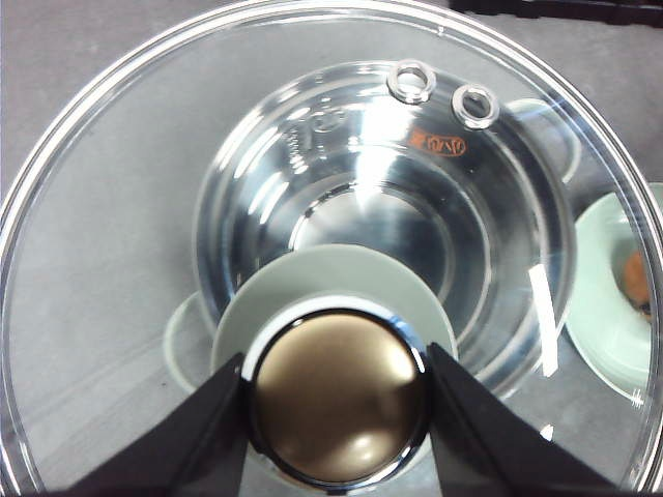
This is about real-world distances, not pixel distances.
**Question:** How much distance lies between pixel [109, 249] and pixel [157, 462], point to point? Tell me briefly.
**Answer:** Roughly 412 mm.

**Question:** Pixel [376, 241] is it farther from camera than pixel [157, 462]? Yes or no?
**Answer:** yes

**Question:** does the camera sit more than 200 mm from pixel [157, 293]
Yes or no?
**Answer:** yes

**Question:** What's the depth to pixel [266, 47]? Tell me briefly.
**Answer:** Approximately 482 mm.

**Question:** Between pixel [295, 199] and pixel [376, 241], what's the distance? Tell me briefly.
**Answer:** The distance is about 78 mm.

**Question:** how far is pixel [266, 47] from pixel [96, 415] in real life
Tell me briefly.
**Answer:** roughly 381 mm

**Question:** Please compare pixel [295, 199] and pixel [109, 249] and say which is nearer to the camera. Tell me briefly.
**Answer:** It looks like pixel [295, 199] is nearer.

